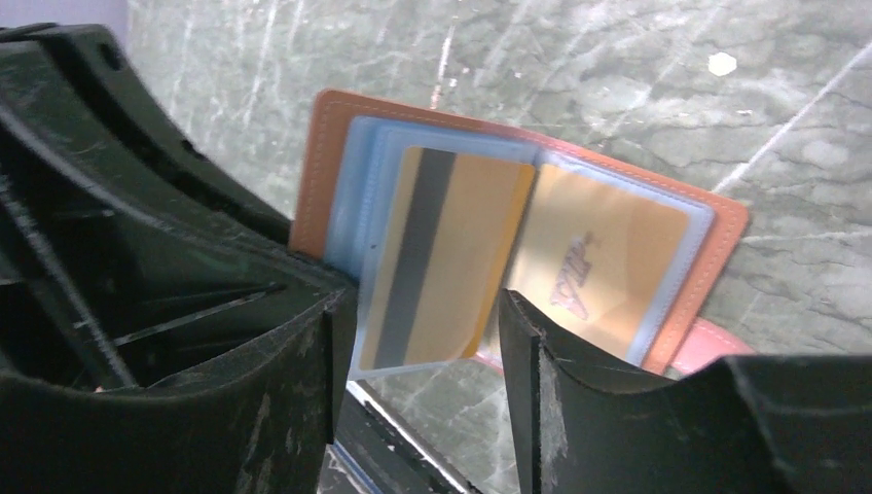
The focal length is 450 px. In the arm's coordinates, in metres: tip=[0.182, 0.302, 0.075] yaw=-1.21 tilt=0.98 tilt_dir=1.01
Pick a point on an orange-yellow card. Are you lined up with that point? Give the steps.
Orange-yellow card: at (483, 247)
Spot straight below the gripper: (529, 272)
Gap right in the picture ≈ -0.006 m
Gap up in the picture ≈ 0.013 m
Picture right, in the arm's axes = (cos(yaw), sin(yaw)) = (cos(-1.21), sin(-1.21)) = (0.353, -0.936)
Picture up, in the arm's axes = (-sin(yaw), cos(yaw)) = (0.936, 0.353)
Move = gap right × picture right + gap up × picture up = -0.006 × (0.353, -0.936) + 0.013 × (0.936, 0.353) = (0.010, 0.010) m
Target = tip + move = (0.182, 0.302) + (0.010, 0.010) = (0.192, 0.312) m
Length of the move = √(0.010² + 0.010²) = 0.014 m
Lined up (within 0.02 m)? 0.014 < 0.02, so yes
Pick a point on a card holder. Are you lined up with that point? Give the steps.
Card holder: at (321, 165)
Spot straight below the gripper: (529, 272)
Gap right in the picture ≈ -0.019 m
Gap up in the picture ≈ 0.045 m
Picture right, in the arm's axes = (cos(yaw), sin(yaw)) = (cos(-1.21), sin(-1.21)) = (0.353, -0.936)
Picture up, in the arm's axes = (-sin(yaw), cos(yaw)) = (0.936, 0.353)
Move = gap right × picture right + gap up × picture up = -0.019 × (0.353, -0.936) + 0.045 × (0.936, 0.353) = (0.035, 0.034) m
Target = tip + move = (0.182, 0.302) + (0.035, 0.034) = (0.217, 0.336) m
Length of the move = √(0.035² + 0.034²) = 0.049 m
Lined up (within 0.02 m)? 0.049 ≥ 0.02, so no
